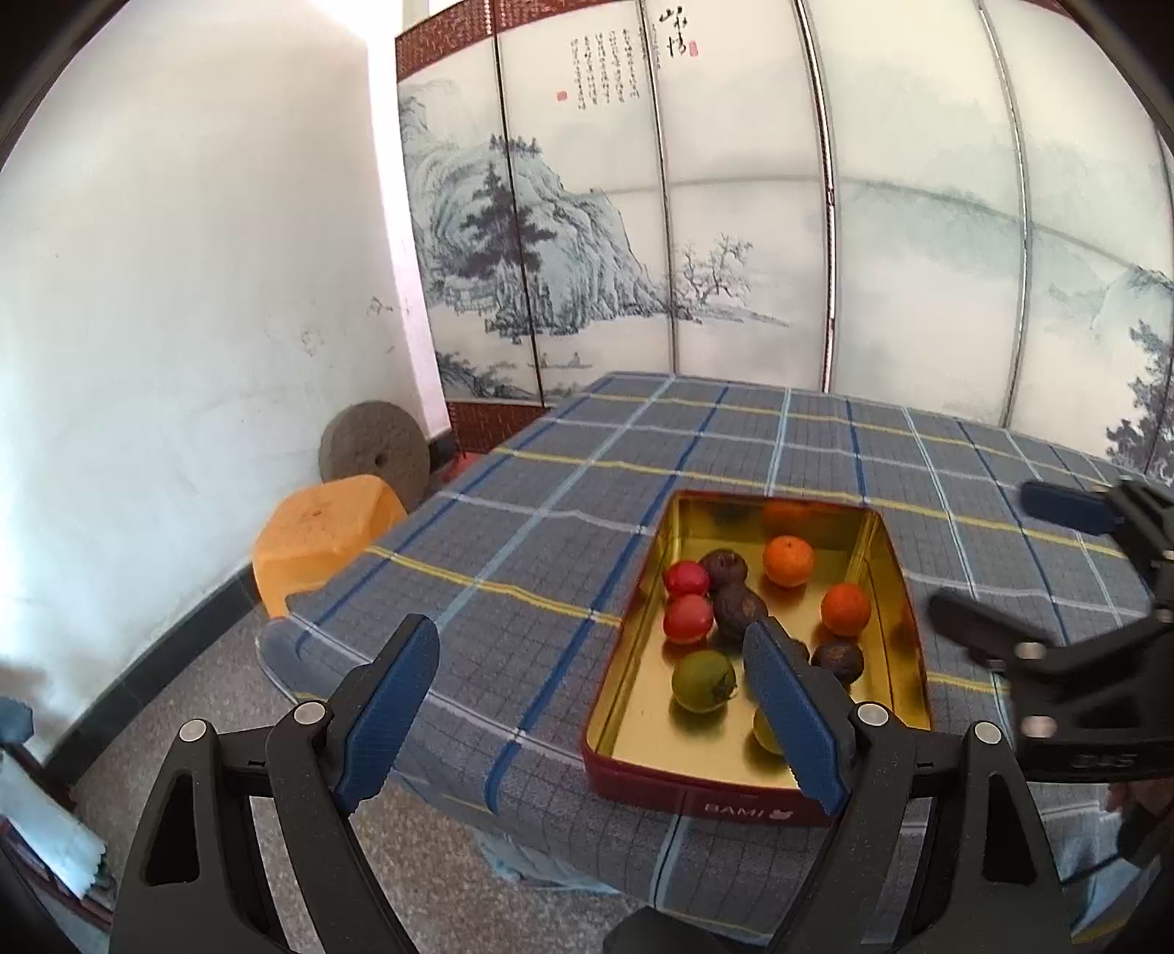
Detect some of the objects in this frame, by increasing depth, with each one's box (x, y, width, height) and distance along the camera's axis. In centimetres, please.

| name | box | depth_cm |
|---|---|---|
| green fruit | [752, 709, 32, 47] | 20.2 |
| red and gold box | [581, 491, 349, 335] | 22.5 |
| green fruit | [672, 649, 65, 65] | 22.7 |
| orange tangerine | [820, 583, 52, 55] | 25.8 |
| red tomato | [663, 594, 51, 50] | 27.4 |
| orange tangerine | [763, 536, 51, 51] | 30.5 |
| red tomato | [663, 561, 47, 36] | 30.5 |
| plaid tablecloth | [260, 374, 888, 566] | 37.2 |
| orange plastic stool | [252, 475, 154, 142] | 75.4 |
| round stone wheel | [318, 401, 111, 110] | 154.9 |

